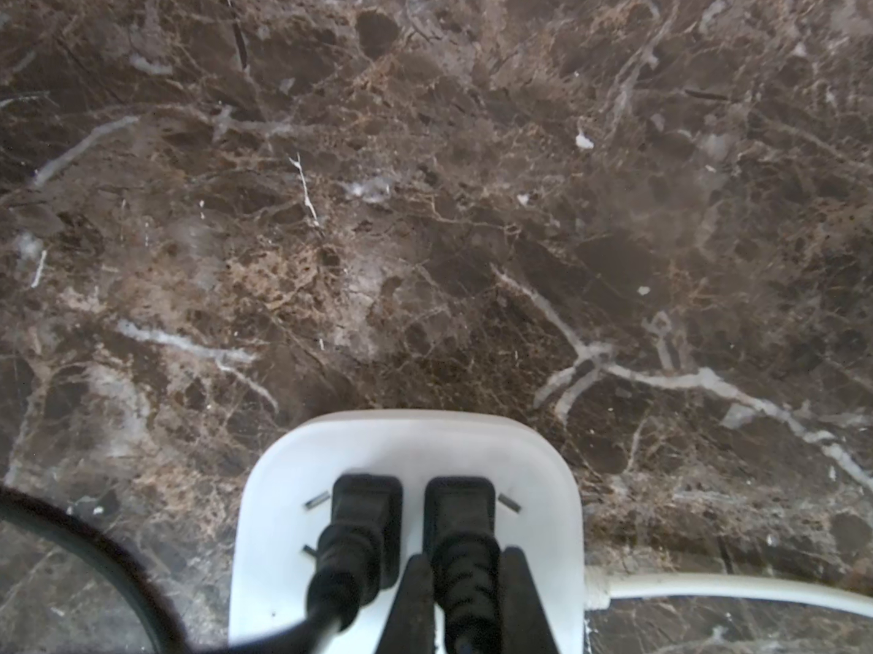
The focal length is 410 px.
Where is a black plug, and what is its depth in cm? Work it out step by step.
Position in the image: (359, 545)
Edges: (342, 629), (376, 475)
Apparent span = sqrt((376 - 342)^2 + (629 - 475)^2) = 158 px
Physical span ≈ 3.7 cm
Distance = focal length * physical span / apparent span = 410 * 3.7 / 158 = 9.6 cm
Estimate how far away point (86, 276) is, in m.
0.142
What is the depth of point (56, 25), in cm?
14.6
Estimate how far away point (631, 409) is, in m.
0.150
